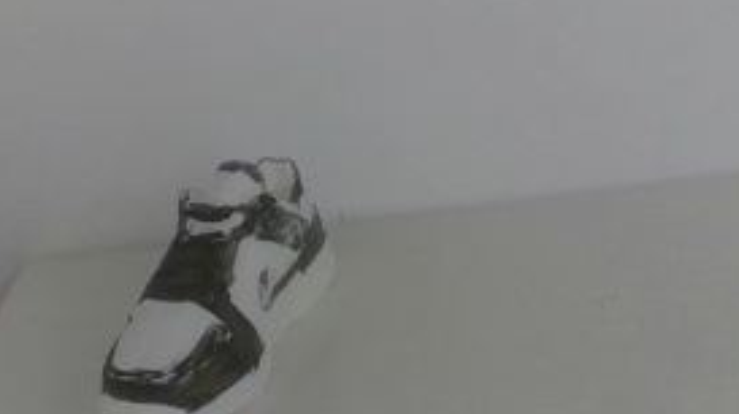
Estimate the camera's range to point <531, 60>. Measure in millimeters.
632 mm
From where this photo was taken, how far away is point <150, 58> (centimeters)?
62.8 cm
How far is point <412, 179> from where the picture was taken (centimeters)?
65.6 cm
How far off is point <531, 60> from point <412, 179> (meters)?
0.087 m
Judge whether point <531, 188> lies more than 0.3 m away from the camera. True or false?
true
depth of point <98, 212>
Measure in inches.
26.1 in
